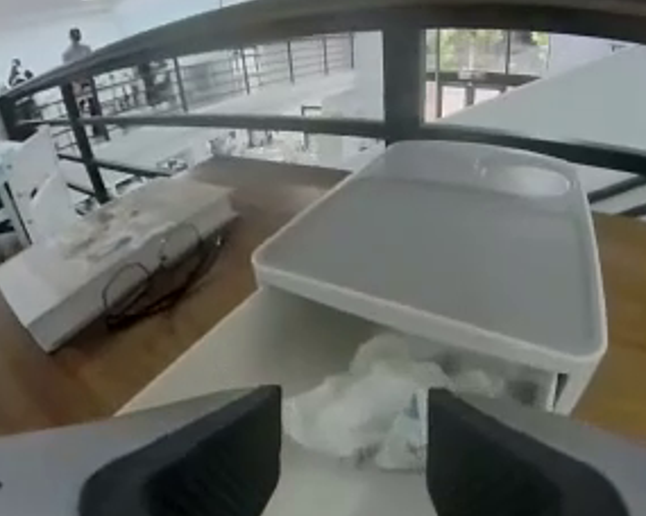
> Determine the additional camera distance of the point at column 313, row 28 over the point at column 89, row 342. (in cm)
20.2 centimetres
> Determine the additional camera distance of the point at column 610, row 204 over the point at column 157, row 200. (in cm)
111.7 centimetres
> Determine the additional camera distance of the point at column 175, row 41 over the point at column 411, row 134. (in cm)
13.9 centimetres
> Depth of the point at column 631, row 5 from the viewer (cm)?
24.4 centimetres
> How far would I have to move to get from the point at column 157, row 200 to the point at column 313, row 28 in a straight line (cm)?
37.4 centimetres
